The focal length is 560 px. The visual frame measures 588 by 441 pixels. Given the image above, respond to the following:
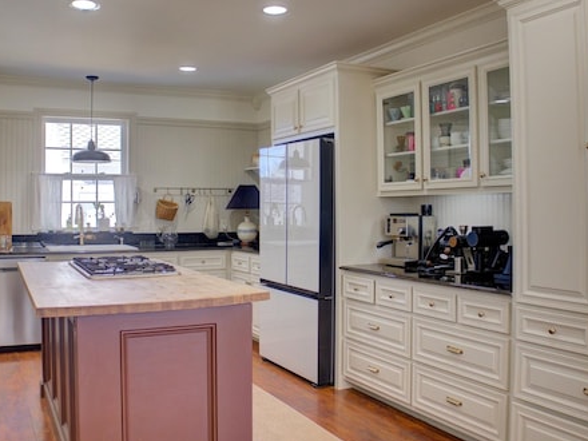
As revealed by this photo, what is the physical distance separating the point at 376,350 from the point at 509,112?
5.51 feet

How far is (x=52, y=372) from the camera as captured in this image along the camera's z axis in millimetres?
3246

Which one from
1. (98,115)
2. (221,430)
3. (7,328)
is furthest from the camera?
(98,115)

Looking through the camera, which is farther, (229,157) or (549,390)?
(229,157)

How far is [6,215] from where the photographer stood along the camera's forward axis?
5.21 m

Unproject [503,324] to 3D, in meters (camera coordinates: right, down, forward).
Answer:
(1.03, 0.51, 2.92)

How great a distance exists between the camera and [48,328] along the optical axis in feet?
11.2

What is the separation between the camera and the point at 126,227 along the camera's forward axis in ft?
19.1

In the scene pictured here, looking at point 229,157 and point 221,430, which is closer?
point 221,430

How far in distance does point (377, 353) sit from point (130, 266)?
5.59ft

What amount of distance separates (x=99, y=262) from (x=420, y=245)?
2.12 meters

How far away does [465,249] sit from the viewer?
3.62 m

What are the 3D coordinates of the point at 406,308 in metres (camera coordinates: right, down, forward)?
(0.68, 0.53, 3.51)

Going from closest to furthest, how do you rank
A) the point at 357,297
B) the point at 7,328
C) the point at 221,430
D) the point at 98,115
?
the point at 221,430 → the point at 357,297 → the point at 7,328 → the point at 98,115

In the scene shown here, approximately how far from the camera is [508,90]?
3230mm

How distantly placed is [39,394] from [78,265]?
1.15 m

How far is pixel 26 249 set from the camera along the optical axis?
199 inches

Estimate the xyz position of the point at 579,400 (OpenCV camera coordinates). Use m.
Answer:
(1.22, 0.77, 2.55)

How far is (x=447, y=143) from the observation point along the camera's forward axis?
3.63 metres

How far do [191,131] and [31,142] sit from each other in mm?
1694

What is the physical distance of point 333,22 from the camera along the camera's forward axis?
12.5 ft

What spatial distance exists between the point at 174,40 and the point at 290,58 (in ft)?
3.41

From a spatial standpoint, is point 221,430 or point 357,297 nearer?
point 221,430
